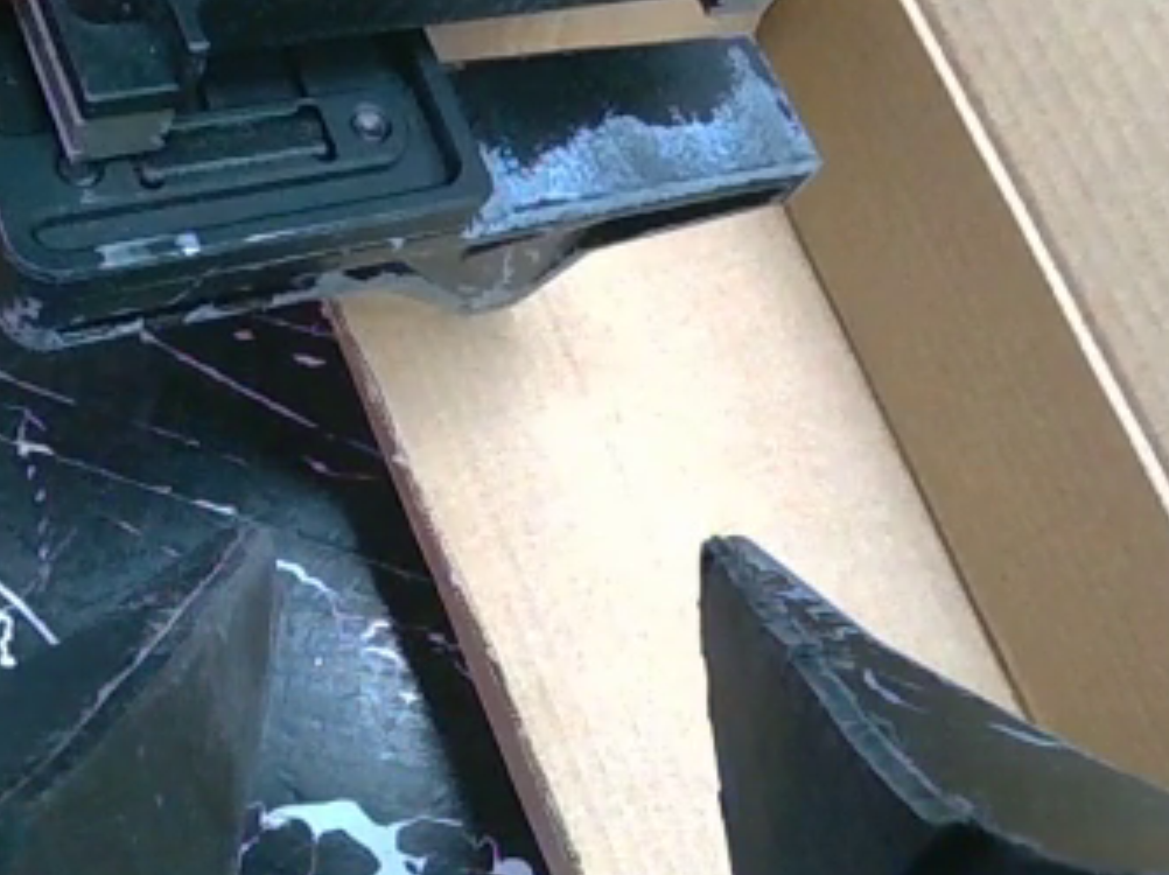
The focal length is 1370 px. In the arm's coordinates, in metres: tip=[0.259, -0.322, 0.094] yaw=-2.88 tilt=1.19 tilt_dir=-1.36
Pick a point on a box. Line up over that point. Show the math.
Box: at (1160, 372)
Spot straight below the gripper: (425, 667)
Error right in the image ≈ 0.102 m
Error up in the image ≈ 0.038 m
Image right, in the arm's axes = (cos(yaw), sin(yaw)) = (cos(-2.88), sin(-2.88)) = (-0.966, -0.259)
Image up, in the arm's axes = (-sin(yaw), cos(yaw)) = (0.259, -0.966)
Move = error right × image right + error up × image up = 0.102 × (-0.966, -0.259) + 0.038 × (0.259, -0.966) = (-0.089, -0.063) m
Goal = tip + move = (0.259, -0.322) + (-0.089, -0.063) = (0.170, -0.385) m
Distance to move = √((-0.089)² + (-0.063)²) = 0.109 m
Lined up already (within 0.02 m)? 0.109 ≥ 0.02, so no
